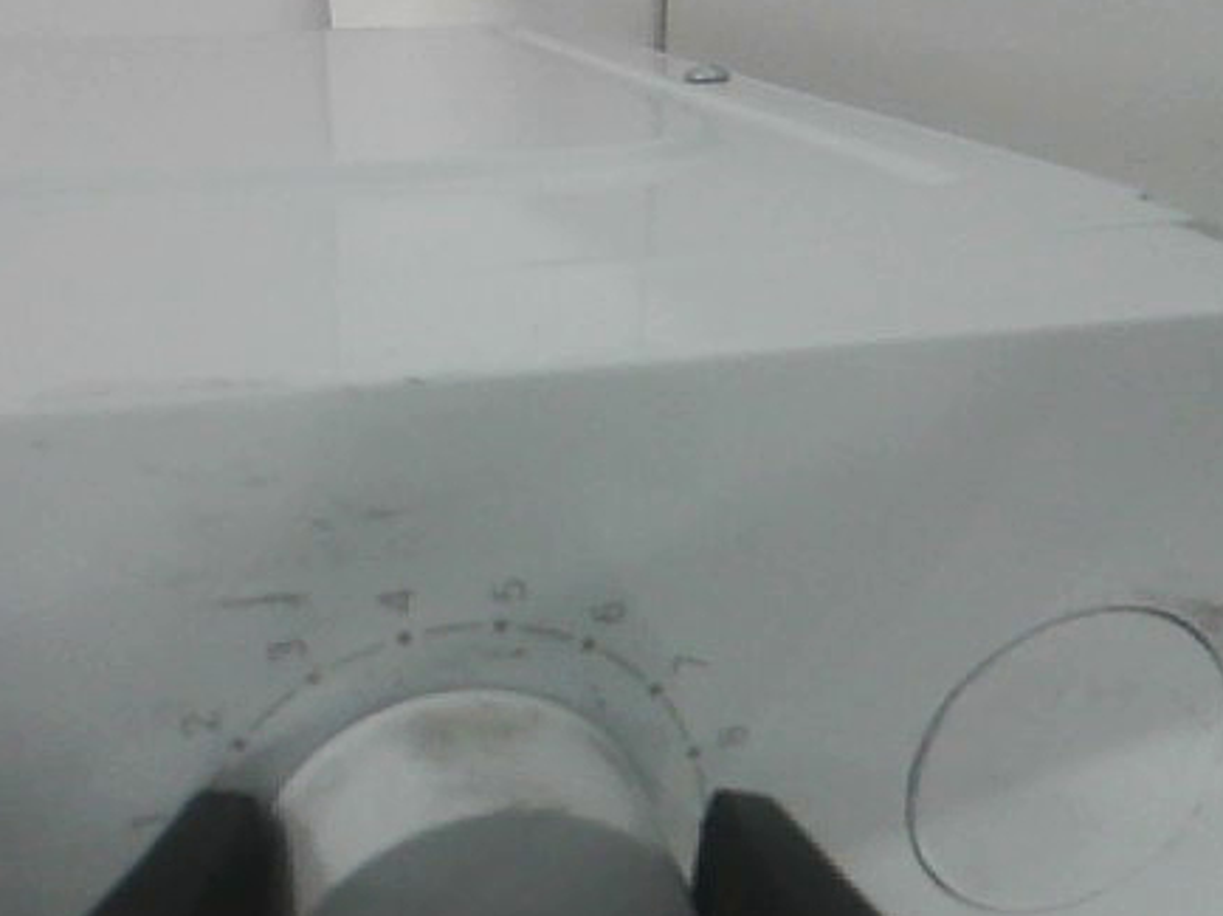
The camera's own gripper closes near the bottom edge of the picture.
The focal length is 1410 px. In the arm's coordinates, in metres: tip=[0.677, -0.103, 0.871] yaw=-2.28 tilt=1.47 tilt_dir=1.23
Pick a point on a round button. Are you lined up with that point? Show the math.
Round button: pixel (1069, 762)
Where the gripper would land if it went straight down: (474, 912)
Error right in the image ≈ -0.010 m (as if seen from straight overhead; perspective puts the point's pixel right of the landing spot)
Error up in the image ≈ 0.001 m
Image right, in the arm's axes = (cos(yaw), sin(yaw)) = (cos(-2.28), sin(-2.28)) = (-0.651, -0.759)
Image up, in the arm's axes = (-sin(yaw), cos(yaw)) = (0.759, -0.651)
Move = error right × image right + error up × image up = -0.010 × (-0.651, -0.759) + 0.001 × (0.759, -0.651) = (0.007, 0.007) m
Goal = tip + move = (0.677, -0.103) + (0.007, 0.007) = (0.684, -0.096) m
Distance to move = √(0.007² + 0.007²) = 0.010 m
Lined up (within 0.02 m)? 0.010 < 0.02, so yes
